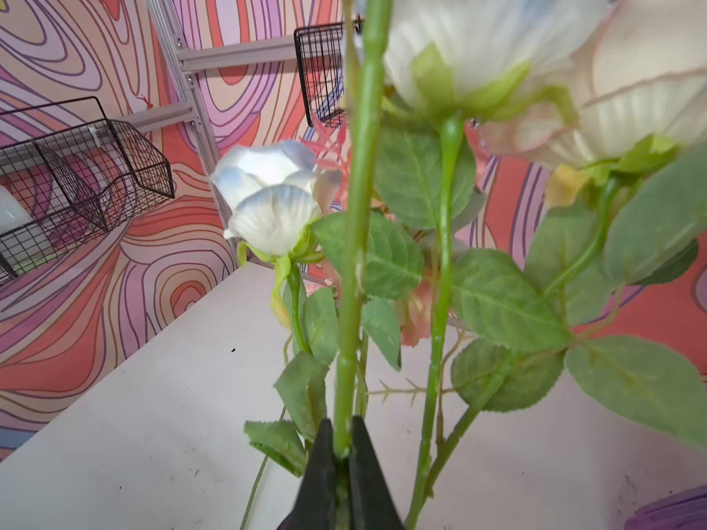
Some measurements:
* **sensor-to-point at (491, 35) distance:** 0.074 m
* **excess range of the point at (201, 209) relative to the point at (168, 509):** 0.359 m
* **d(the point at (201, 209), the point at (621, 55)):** 0.798 m
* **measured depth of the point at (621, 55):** 0.101 m
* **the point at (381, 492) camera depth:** 0.065 m
